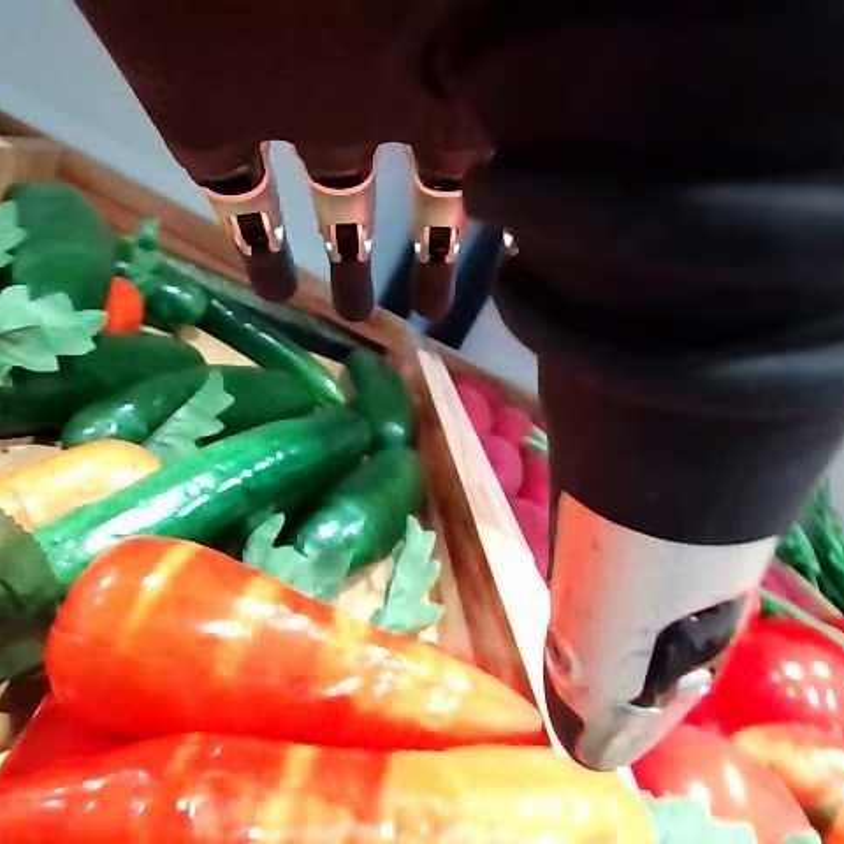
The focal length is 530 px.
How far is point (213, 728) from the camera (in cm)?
12.1
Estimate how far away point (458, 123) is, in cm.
7.2
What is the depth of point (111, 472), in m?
0.195
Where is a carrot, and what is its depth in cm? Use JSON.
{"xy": [271, 660], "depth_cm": 12.6}
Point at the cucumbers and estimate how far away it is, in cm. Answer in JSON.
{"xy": [225, 484], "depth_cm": 20.6}
